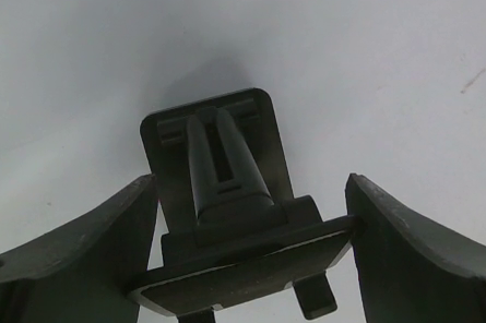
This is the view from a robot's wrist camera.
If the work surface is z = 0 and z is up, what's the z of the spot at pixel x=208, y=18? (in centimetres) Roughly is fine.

about 0 centimetres

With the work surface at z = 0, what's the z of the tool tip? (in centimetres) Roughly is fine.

about 10 centimetres

